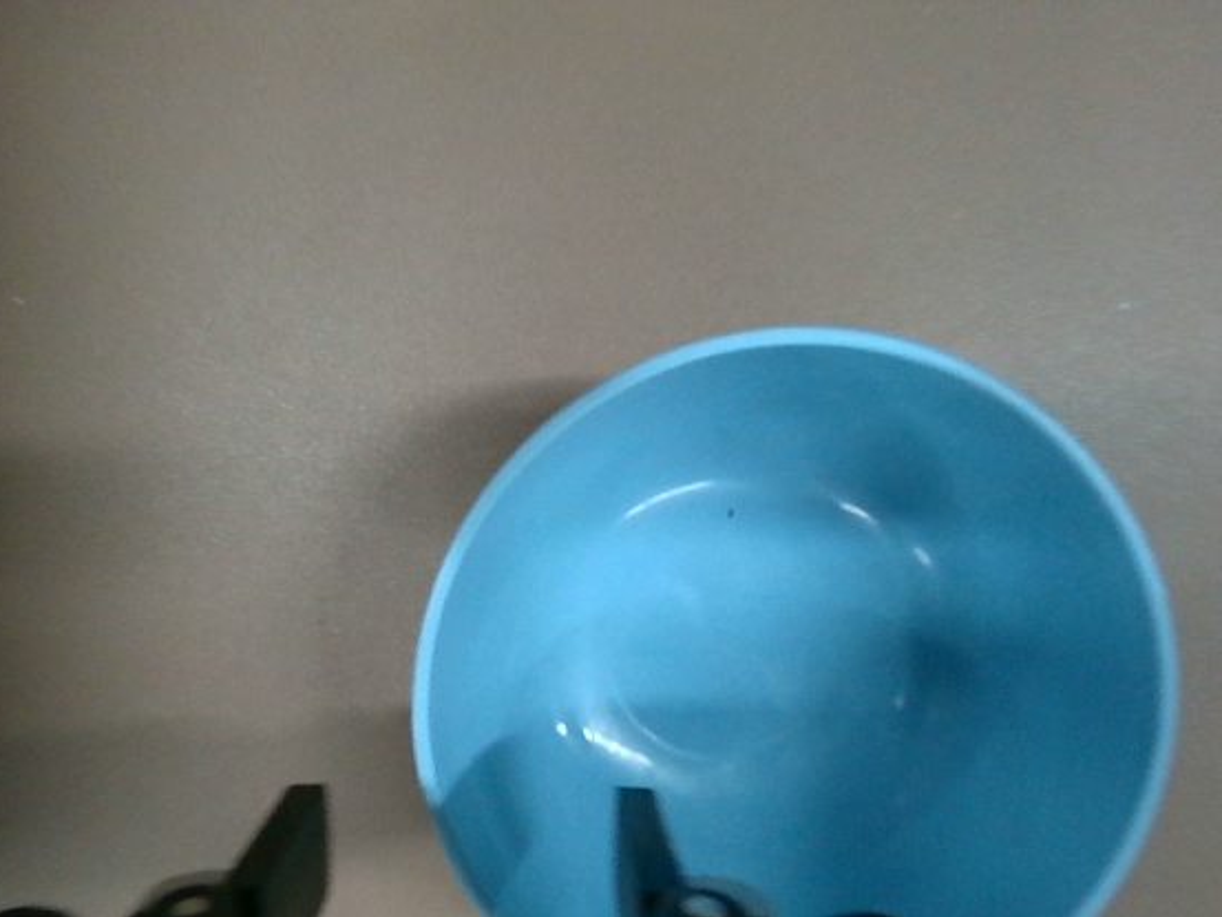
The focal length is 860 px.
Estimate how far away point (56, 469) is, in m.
0.200
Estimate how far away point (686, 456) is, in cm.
18.8
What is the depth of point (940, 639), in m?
0.193
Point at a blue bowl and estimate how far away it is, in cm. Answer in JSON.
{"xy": [803, 666], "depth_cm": 20.1}
